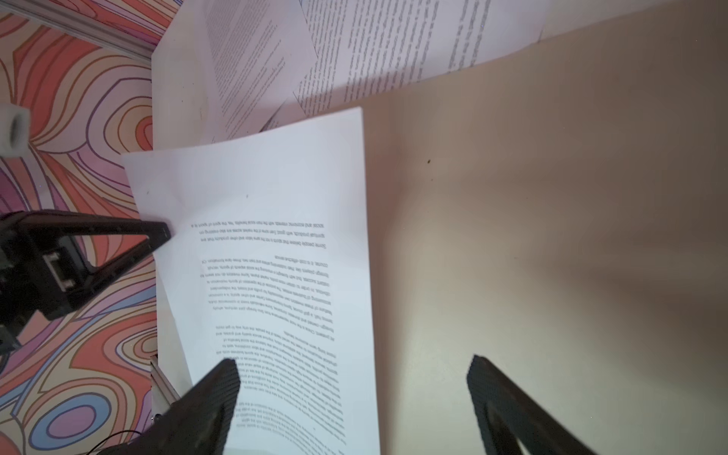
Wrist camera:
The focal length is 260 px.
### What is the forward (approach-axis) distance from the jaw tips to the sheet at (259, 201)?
About 11.9 centimetres.

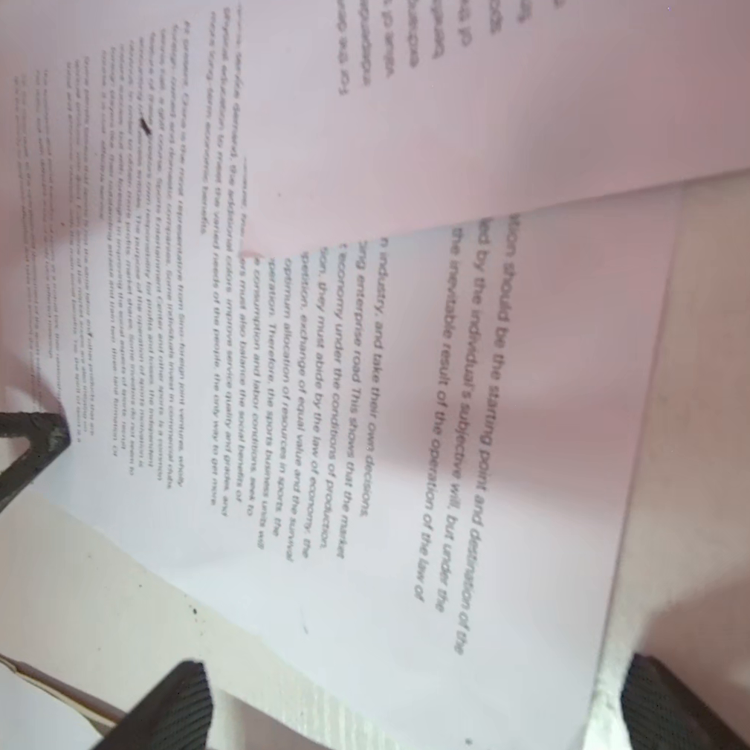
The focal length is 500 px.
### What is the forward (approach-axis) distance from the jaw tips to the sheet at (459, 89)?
About 6.1 centimetres.

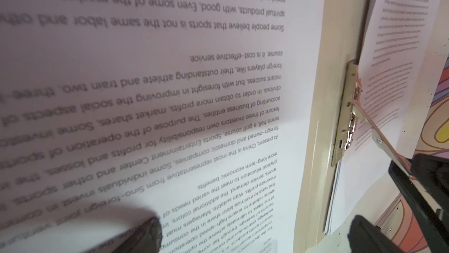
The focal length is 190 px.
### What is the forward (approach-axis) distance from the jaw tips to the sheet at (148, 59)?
About 1.5 centimetres.

